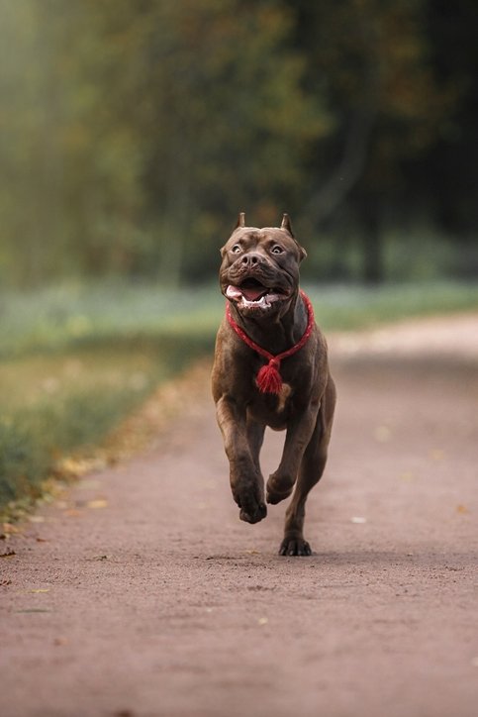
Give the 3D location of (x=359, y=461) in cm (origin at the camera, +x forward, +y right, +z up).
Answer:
(2755, 108, -92)

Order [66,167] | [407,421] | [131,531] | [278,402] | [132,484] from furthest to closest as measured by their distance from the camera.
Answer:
[66,167], [407,421], [132,484], [131,531], [278,402]

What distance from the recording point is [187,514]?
21.6m

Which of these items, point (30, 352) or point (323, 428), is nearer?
point (323, 428)

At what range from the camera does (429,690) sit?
399 inches

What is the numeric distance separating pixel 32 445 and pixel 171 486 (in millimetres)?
1156

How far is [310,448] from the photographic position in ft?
55.6

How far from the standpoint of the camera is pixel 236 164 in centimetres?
7206

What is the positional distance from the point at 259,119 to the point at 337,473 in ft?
149

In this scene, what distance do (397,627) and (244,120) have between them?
58.6 m

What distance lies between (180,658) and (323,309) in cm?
5968

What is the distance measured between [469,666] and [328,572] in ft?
14.5

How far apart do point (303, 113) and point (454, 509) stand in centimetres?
5386

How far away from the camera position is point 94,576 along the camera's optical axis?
15078 mm

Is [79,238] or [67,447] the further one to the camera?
[79,238]

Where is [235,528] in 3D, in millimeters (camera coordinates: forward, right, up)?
(20172, -26, -1109)

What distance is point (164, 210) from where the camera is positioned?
240 feet

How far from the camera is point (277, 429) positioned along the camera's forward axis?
54.7 ft

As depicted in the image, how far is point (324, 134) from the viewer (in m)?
78.9

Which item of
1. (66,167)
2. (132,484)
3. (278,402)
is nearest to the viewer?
(278,402)

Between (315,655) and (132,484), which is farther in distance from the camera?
(132,484)

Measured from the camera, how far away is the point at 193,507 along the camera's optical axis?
2230 cm

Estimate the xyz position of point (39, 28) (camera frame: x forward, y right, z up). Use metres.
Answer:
(59.81, -3.87, 6.40)
